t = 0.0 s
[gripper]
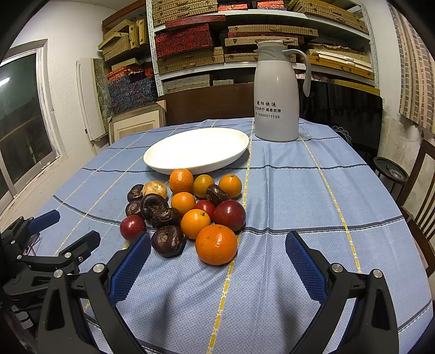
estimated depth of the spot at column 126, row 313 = 12.0 cm.
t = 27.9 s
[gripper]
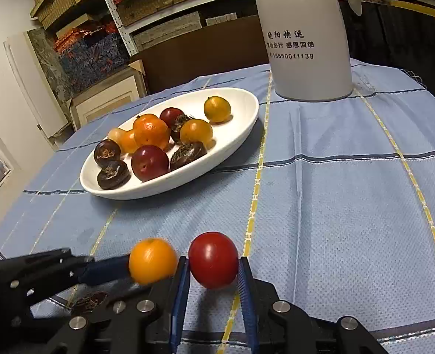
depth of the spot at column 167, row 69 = 110.2 cm.
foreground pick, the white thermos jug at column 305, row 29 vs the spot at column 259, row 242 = The spot at column 259, row 242.
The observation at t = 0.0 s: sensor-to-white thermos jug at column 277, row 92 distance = 37.1 cm.
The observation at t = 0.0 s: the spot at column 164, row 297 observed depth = 14.1 cm.
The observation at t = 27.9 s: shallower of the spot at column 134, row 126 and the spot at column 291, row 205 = The spot at column 291, row 205.
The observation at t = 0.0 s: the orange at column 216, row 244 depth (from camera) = 15.9 cm.
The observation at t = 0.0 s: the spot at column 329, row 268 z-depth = 6.2 cm.
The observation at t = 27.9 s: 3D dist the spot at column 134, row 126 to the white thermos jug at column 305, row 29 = 28.6 cm.
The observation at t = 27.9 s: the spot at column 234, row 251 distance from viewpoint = 11.6 cm.
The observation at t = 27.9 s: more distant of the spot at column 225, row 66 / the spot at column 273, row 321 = The spot at column 225, row 66.
